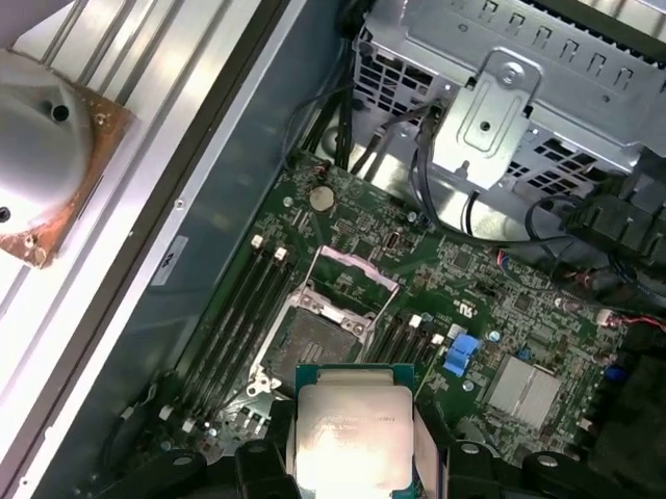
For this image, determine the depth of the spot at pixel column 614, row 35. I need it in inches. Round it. 10
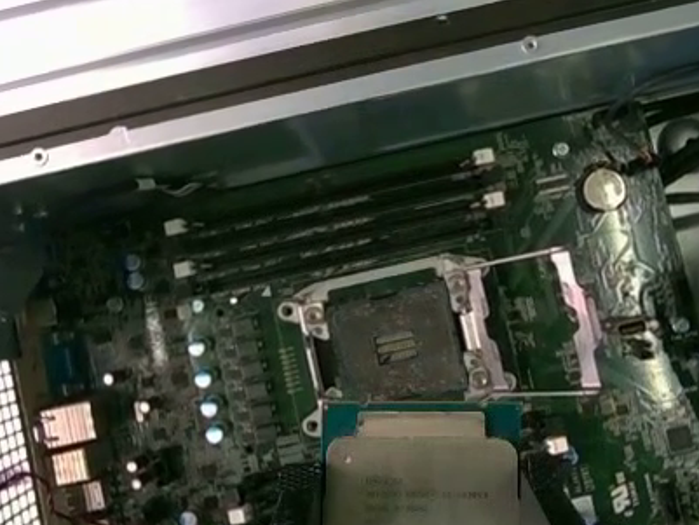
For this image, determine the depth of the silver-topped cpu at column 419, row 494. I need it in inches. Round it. 6
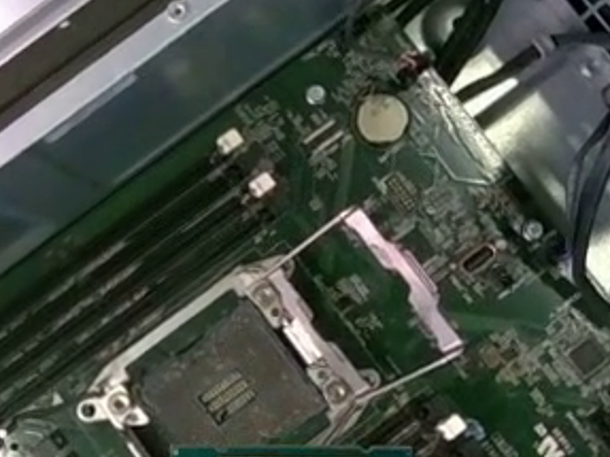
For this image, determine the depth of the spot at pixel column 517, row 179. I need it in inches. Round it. 13
